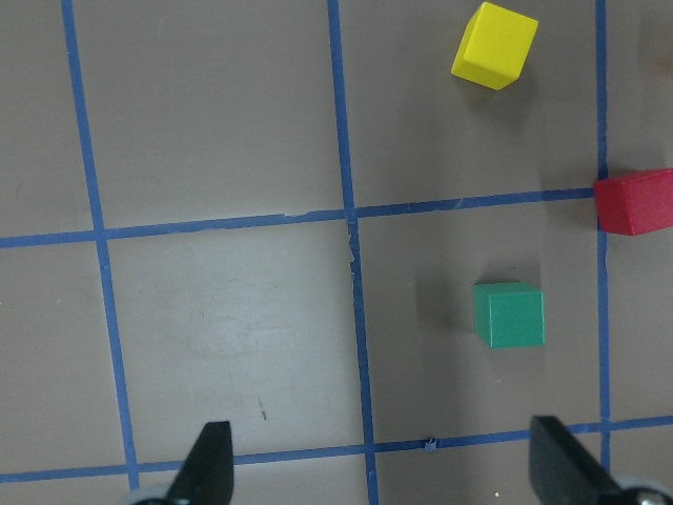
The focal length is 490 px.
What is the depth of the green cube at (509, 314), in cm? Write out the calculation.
Actual size ≈ 6.4 cm
Opposite edges: (474, 316), (543, 313)
Size in pixels = √((543 − 474)² + (316 − 313)²) = 69 px
Distance from the camera = focal length × actual size ÷ size in pixels = 490 × 6.4 ÷ 69 = 45.4 cm
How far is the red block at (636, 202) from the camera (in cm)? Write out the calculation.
Actual size ≈ 5.2 cm
Opposite edges: (632, 174), (642, 233)
Size in pixels = √((642 − 632)² + (233 − 174)²) = 60 px
Distance from the camera = focal length × actual size ÷ size in pixels = 490 × 5.2 ÷ 60 = 42.5 cm
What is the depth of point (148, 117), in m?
0.447
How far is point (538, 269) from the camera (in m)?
0.478
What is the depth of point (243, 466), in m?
0.512
